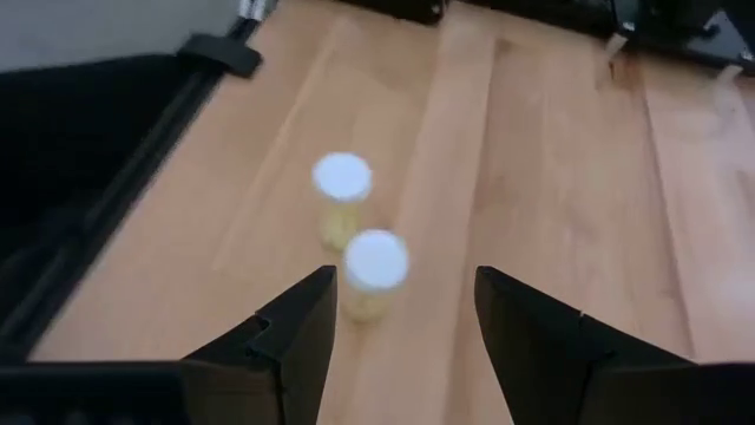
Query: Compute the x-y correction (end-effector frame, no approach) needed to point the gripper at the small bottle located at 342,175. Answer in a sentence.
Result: Move 1.0 inches to the left and 0.4 inches up to align with the small bottle located at 342,175.
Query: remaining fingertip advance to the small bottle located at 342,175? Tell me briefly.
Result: Around 3.0 inches to go.
